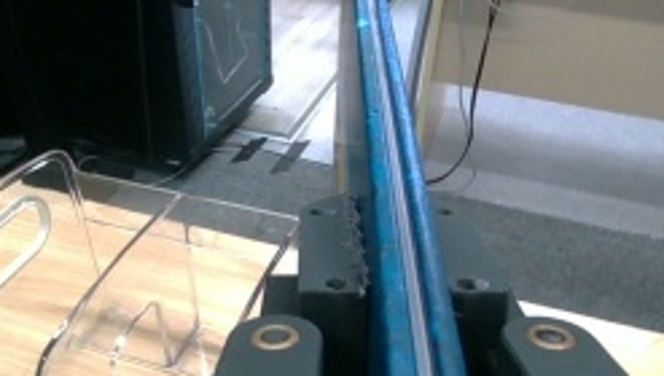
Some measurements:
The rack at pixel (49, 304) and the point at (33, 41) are 120.5 cm apart.
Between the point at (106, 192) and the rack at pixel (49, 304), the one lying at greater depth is the rack at pixel (49, 304).
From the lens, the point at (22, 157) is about 166.2 cm away.
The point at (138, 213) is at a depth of 37.8 cm.
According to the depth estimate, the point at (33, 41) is 143.9 cm from the camera.
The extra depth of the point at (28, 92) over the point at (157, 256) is 111.6 cm.
